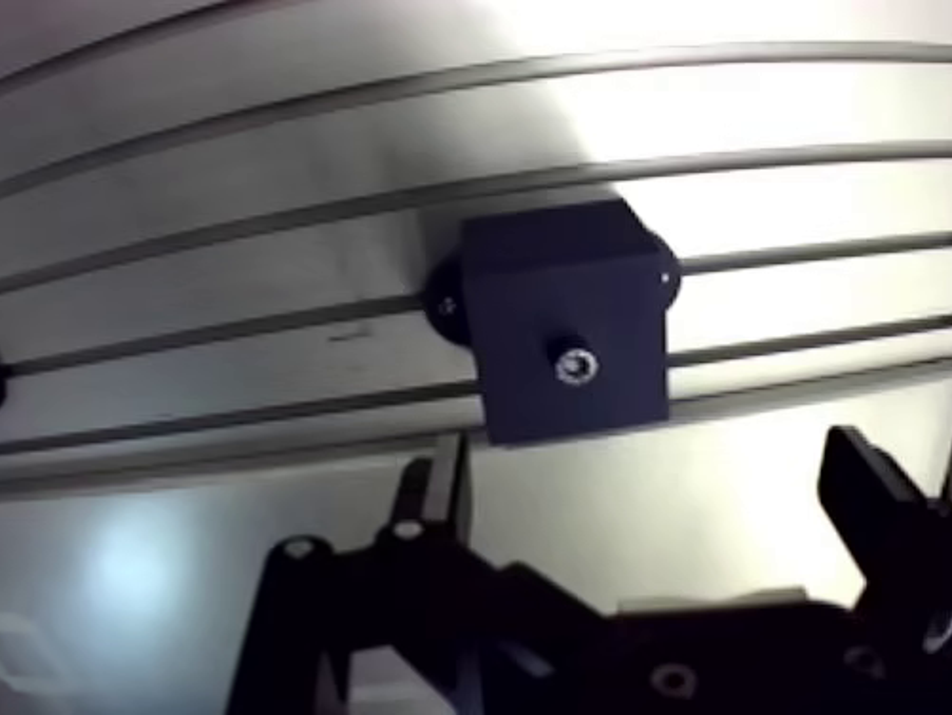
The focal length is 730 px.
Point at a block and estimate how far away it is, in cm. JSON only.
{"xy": [536, 286], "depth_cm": 26.3}
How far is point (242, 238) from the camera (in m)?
0.317
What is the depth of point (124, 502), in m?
0.376
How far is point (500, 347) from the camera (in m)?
0.273
